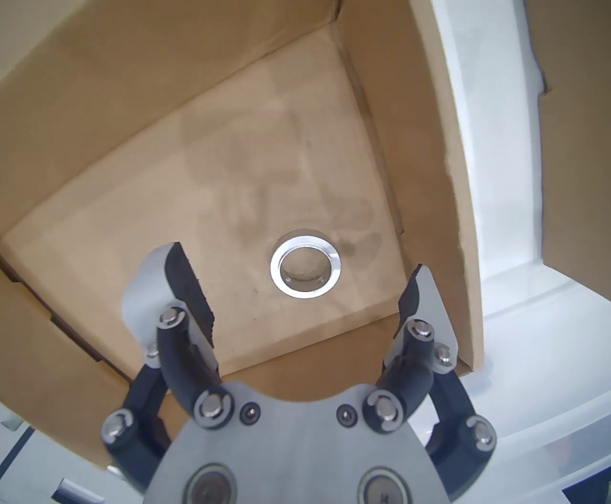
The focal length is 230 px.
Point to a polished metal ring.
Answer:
(305,271)

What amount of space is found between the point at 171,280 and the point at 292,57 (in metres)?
0.129

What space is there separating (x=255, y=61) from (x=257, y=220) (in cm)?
8.9

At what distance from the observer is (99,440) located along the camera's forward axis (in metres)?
0.182

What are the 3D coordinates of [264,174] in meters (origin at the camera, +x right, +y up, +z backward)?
(-0.020, 0.051, -0.144)

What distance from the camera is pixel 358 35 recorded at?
0.096m

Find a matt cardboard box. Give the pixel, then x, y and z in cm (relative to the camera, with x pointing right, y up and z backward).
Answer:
(120,201), at (-11.9, 3.6, -14.8)

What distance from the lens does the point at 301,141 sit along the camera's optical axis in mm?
137

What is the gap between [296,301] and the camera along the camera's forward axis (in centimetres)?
18.7

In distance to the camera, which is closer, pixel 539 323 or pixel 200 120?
pixel 200 120

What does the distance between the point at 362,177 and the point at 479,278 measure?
0.282 feet

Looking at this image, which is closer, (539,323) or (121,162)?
(121,162)

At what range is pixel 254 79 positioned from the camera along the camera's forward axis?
0.400 feet

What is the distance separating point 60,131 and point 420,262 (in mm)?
213

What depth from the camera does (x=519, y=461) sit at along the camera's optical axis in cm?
32.5

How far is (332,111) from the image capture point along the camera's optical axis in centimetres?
13.0

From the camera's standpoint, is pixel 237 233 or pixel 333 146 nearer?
pixel 333 146

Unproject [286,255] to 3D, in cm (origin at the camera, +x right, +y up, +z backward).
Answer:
(-0.7, -0.1, -15.6)

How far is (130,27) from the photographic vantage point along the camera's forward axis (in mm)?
74
